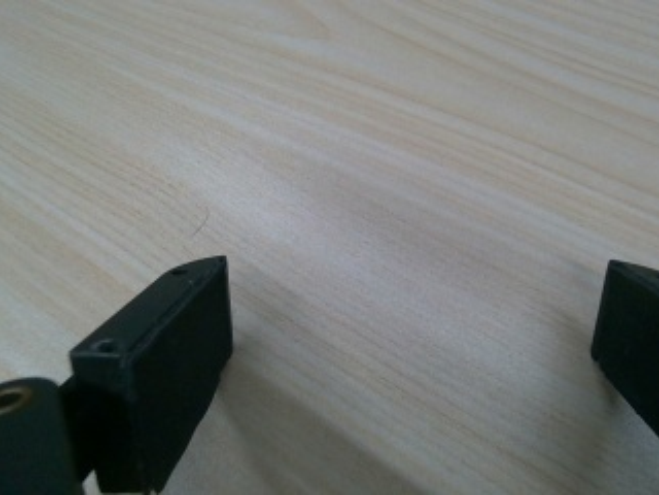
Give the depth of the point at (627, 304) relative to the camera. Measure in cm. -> 7.5
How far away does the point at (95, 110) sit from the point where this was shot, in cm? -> 14.4
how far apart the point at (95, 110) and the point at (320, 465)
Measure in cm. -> 12.3
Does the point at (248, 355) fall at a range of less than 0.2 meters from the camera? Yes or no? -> Yes.
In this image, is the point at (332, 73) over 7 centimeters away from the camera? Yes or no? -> Yes.
